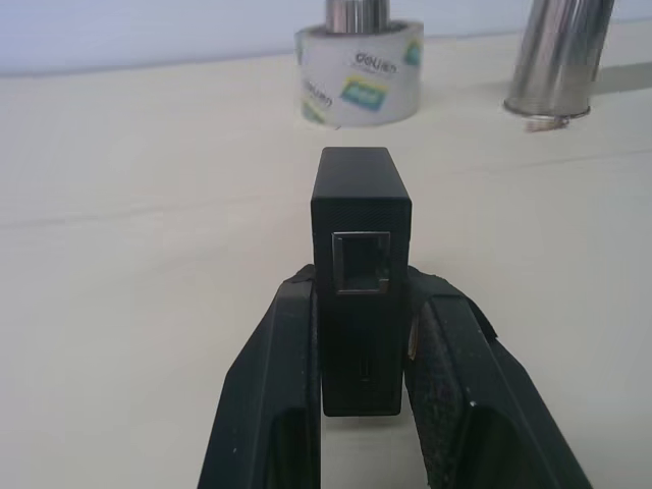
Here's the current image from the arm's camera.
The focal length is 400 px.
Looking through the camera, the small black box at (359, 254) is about 81 millimetres away.
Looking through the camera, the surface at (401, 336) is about 85 millimetres away.
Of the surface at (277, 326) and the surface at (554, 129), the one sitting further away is the surface at (554, 129).
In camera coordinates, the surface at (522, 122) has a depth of 300 millimetres.
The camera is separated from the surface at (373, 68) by 289 millimetres.
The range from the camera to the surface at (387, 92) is 299 millimetres.
